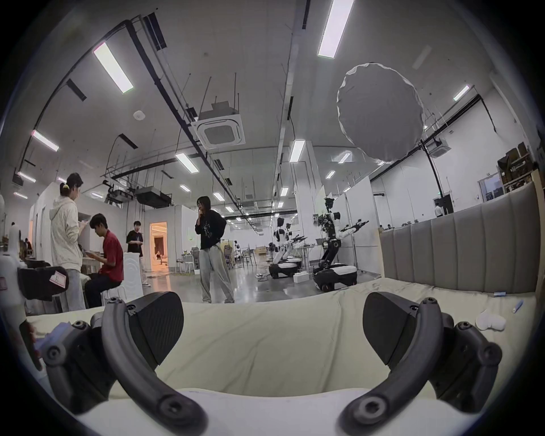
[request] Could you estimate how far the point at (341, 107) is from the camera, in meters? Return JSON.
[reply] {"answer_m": 1.179}
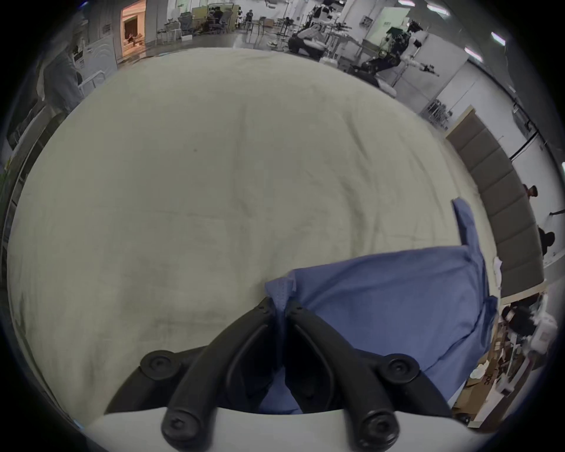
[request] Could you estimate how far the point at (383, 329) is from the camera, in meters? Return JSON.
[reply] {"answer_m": 0.120}
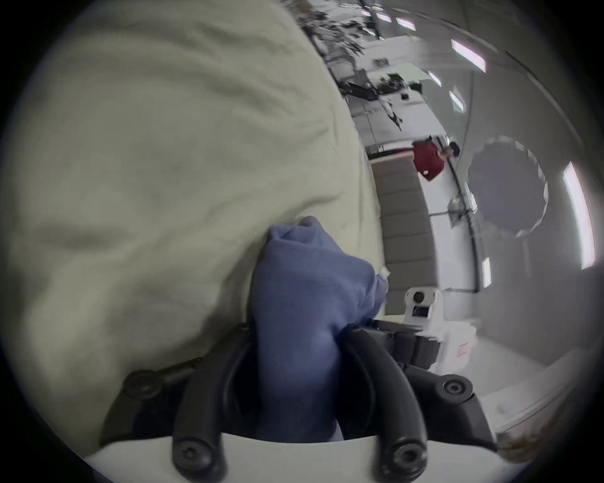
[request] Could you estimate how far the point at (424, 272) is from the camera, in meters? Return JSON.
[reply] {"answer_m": 0.891}
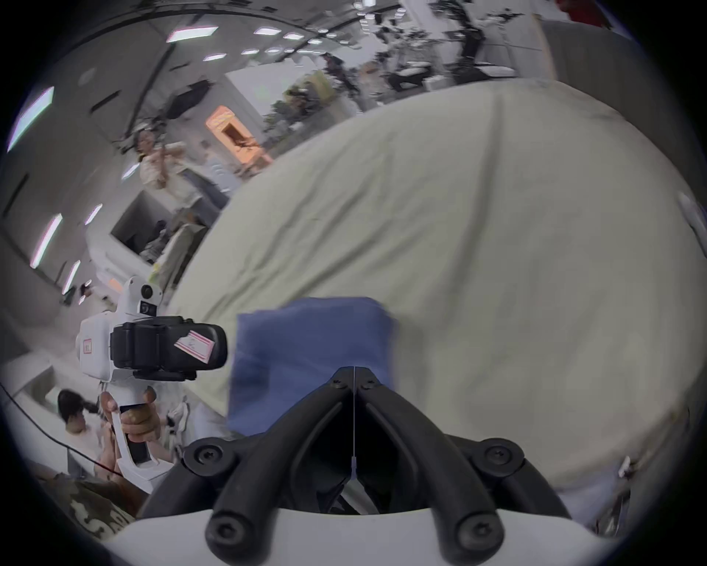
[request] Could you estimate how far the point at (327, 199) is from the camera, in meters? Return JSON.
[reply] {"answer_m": 0.415}
